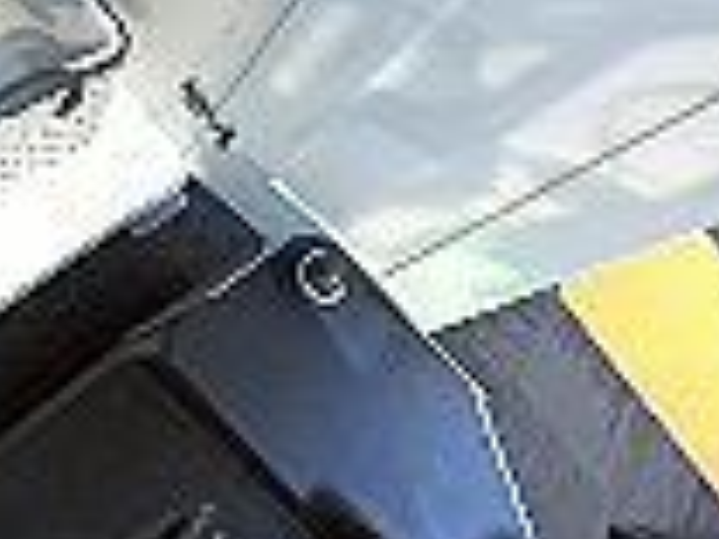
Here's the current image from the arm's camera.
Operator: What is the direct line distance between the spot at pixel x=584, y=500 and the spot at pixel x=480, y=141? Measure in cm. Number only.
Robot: 79.8
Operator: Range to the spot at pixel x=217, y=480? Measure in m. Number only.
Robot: 0.532
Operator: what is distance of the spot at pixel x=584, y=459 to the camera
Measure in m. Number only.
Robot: 1.183
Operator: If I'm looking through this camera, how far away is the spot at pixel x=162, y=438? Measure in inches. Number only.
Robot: 20.9
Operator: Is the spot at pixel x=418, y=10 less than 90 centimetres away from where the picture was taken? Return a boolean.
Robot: true
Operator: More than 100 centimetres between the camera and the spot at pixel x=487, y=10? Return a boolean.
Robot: false
